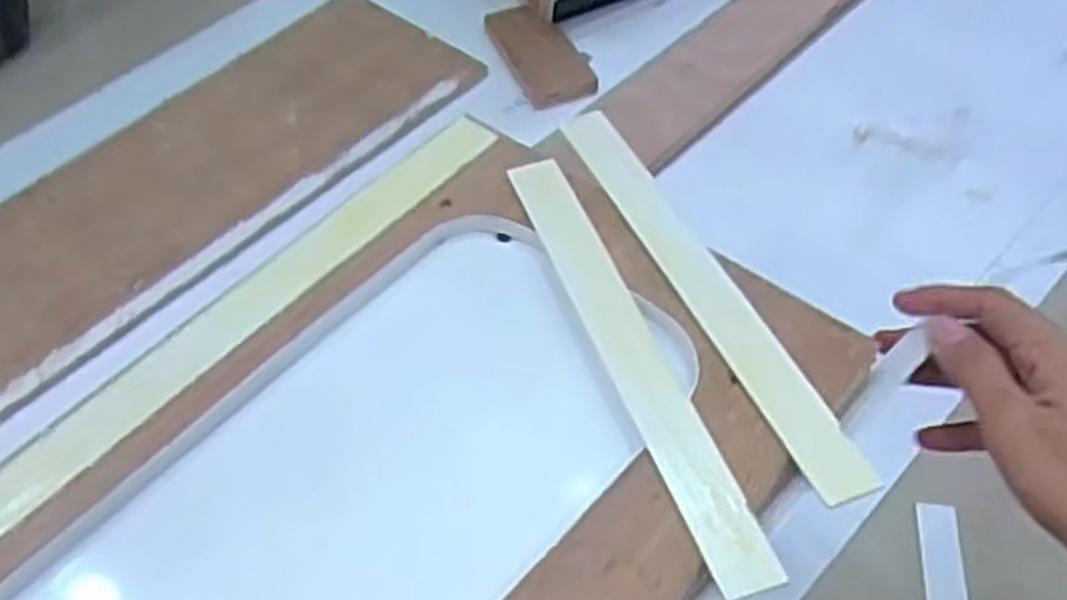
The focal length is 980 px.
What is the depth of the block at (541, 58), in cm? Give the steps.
Edges: (511, 8), (570, 102)
Real span ≈ 10.9 cm
Span in pixels = √((570 − 511)² + (102 − 8)²) = 111 px
Depth = focal length × real span ÷ span in pixels = 980 × 10.9 ÷ 111 = 96.2 cm
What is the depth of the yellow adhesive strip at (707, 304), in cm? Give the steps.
Edges: (580, 115), (856, 496)
Real span ≈ 21.3 cm
Span in pixels = √((856 − 580)² + (496 − 115)²) = 470 px
Depth = focal length × real span ÷ span in pixels = 980 × 21.3 ÷ 470 = 44.4 cm
